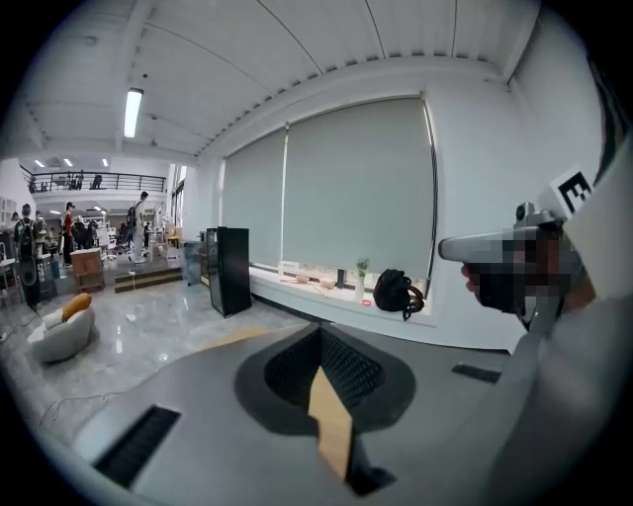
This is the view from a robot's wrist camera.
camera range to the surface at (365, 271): 1.32 m.
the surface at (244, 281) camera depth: 1.69 m.
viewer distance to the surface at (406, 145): 1.13 m.
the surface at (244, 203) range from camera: 2.22 m.
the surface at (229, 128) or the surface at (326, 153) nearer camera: The surface at (326, 153).
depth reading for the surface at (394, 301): 1.09 m.
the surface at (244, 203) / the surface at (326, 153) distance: 1.50 m.
